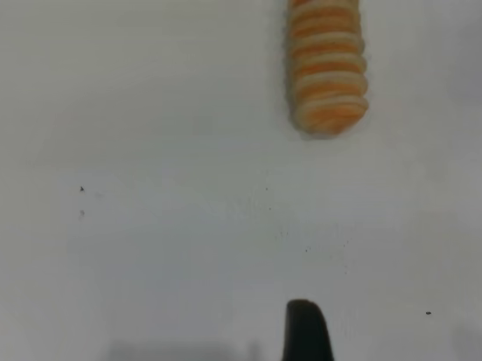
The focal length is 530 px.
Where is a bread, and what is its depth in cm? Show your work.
Location: (329, 83)
Edges: (290, 68), (365, 64)
Size in pixels = √((365 − 290)² + (68 − 64)²) = 75 px
Physical size ≈ 6.1 cm
Depth = focal length × physical size ÷ size in pixels = 530 × 6.1 ÷ 75 = 43.1 cm
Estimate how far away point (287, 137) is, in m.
0.46
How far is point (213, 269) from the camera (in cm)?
43.3
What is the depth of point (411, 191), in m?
0.45
